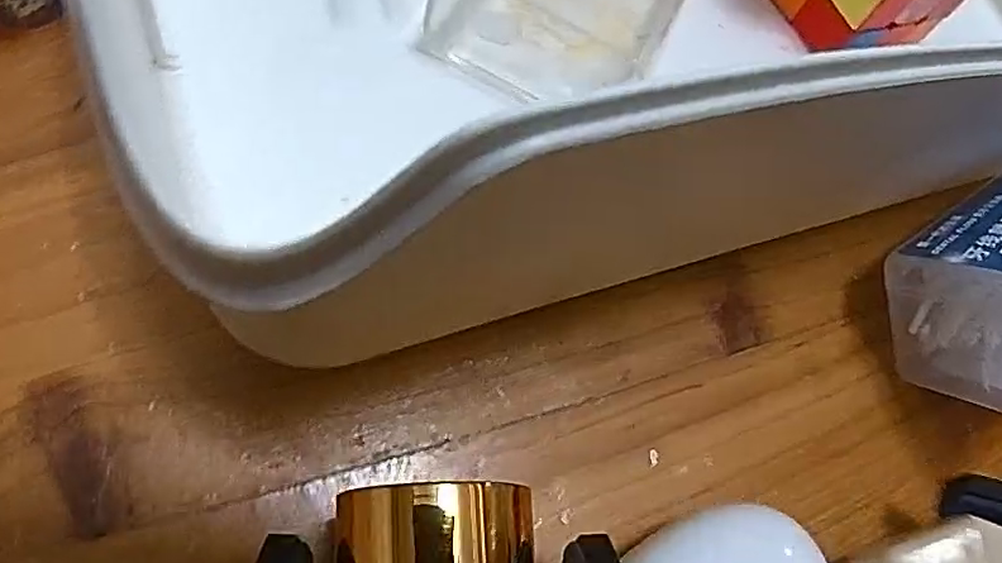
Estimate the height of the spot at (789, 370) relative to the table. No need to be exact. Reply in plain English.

Its height is 0 centimeters.

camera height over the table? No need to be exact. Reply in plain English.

It's 14 centimeters up.

